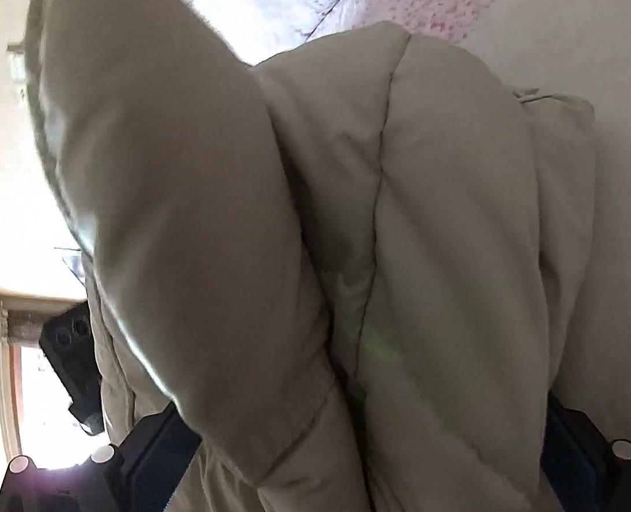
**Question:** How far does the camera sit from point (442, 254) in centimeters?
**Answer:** The camera is 7.0 centimeters from point (442, 254).

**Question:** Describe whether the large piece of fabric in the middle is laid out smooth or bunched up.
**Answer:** bunched up

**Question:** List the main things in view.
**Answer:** beige padded fabric, black gripper parts, black device, bright window, pink-patterned surface

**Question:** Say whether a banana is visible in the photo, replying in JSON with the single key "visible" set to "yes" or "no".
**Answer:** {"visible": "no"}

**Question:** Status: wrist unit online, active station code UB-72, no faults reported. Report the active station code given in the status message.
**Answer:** UB-72

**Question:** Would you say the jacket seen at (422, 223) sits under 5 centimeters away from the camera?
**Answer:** No.

